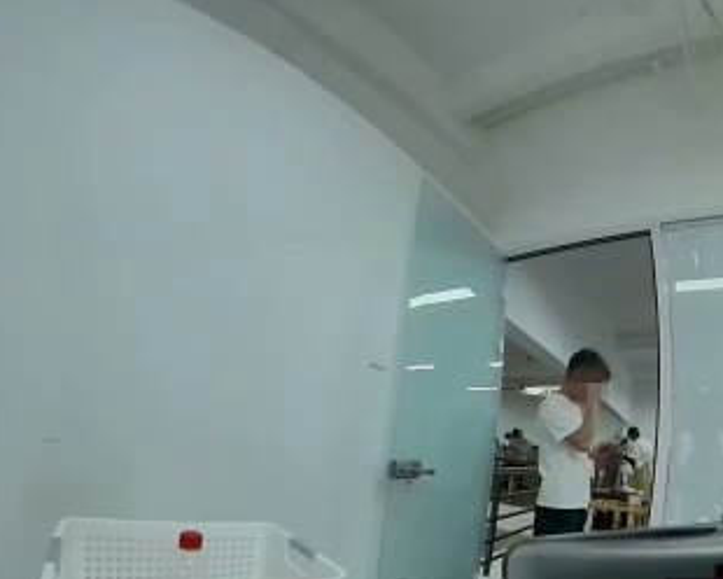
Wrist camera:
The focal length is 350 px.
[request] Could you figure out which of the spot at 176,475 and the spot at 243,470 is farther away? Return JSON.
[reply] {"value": "spot at 243,470"}
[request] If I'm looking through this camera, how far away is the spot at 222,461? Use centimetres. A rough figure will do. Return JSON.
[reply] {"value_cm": 97}
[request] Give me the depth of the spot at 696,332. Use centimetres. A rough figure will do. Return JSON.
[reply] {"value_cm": 137}
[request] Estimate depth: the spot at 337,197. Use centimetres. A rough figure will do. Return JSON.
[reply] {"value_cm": 155}
